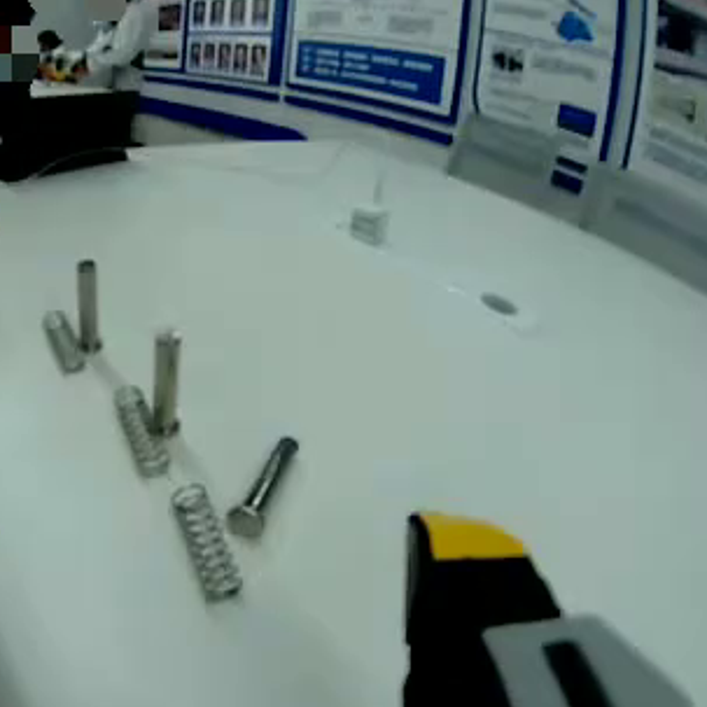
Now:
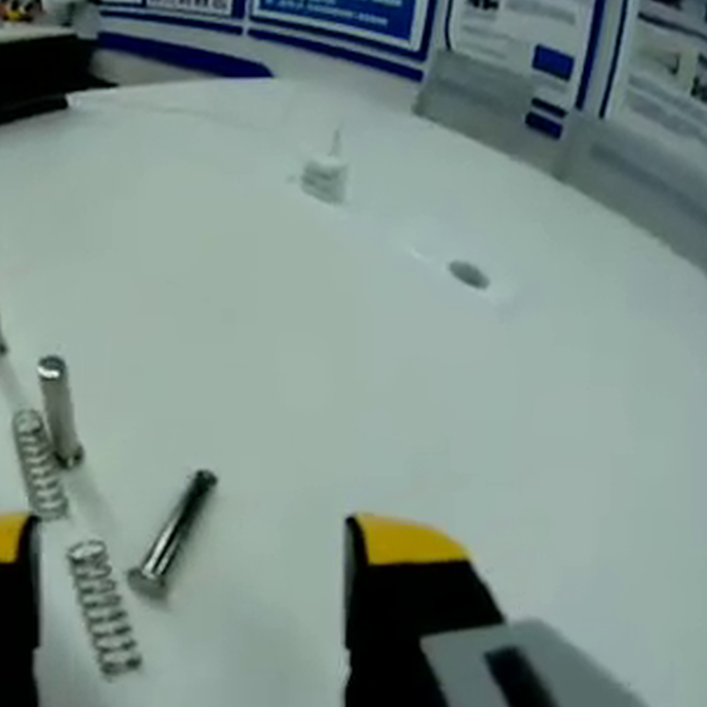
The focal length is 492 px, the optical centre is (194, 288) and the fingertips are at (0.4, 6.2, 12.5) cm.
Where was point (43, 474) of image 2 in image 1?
[145, 440]
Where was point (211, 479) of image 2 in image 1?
[294, 444]
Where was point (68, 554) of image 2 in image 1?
[174, 502]
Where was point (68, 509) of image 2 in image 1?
[168, 468]
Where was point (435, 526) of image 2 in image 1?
[494, 523]
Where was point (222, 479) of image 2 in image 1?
[301, 446]
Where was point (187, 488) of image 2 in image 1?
[277, 448]
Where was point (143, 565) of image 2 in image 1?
[246, 505]
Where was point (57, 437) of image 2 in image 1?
[158, 409]
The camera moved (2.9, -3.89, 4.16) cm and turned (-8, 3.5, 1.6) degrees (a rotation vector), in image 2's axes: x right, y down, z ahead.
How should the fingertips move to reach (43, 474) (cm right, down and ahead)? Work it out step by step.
Match in image 1: (145, 440)
Lens distortion: too large to triangulate
Depth by eye ≈ 19.7 cm
Right of the camera ≈ -6.6 cm
Down from the camera ≈ 8.1 cm
Offset = (right, down, depth) - fingertips = (-6.6, 8.1, 19.7) - (0.4, 6.2, 12.5) = (-7.0, 1.9, 7.2) cm
Between the fingers? no
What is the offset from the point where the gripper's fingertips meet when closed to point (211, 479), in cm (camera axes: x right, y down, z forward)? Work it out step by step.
Match in image 1: (294, 444)
Lens distortion: small
With the camera's turn undone = (294, 444) rotated by (8, -3.5, -1.6) degrees = (263, 368)
Shift in y = 368 - 479 = -111 px
Pixels from centre = 368 - 288 = 80 px
Depth = (focal length * move down - pixels from centre * move ahead) / shift = (492 * (-3.89) - 80 * 4.16) / (-111) = (-1913.88 - 332.8) / (-111) = -2246.68 / (-111) = 20.2 cm
Right of the camera ≈ 0.7 cm
Down from the camera ≈ 8.3 cm
Offset = (right, down, depth) - fingertips = (0.7, 8.3, 20.2) - (0.4, 6.2, 12.5) = (0.3, 2.1, 7.7) cm
Between the fingers? no
